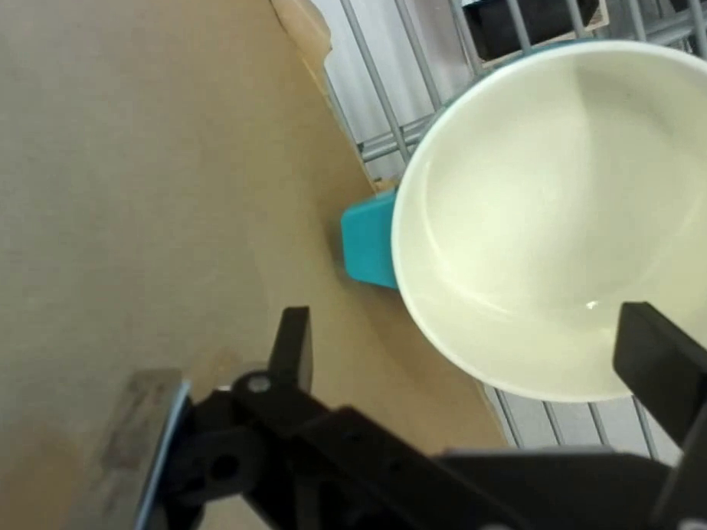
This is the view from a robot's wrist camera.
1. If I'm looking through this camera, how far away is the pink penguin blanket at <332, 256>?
I don't see a pink penguin blanket.
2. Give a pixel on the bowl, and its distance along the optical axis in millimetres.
<587, 220>, 217 millimeters
